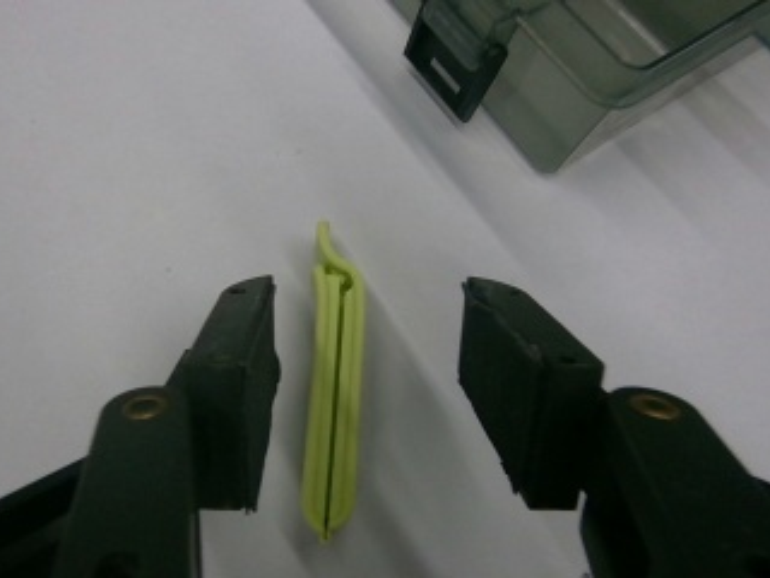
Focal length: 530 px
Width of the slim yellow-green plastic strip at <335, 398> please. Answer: 1.1 centimetres.
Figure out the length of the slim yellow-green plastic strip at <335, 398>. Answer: 6.1 centimetres.
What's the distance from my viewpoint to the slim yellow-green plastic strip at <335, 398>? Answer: 11.4 centimetres.
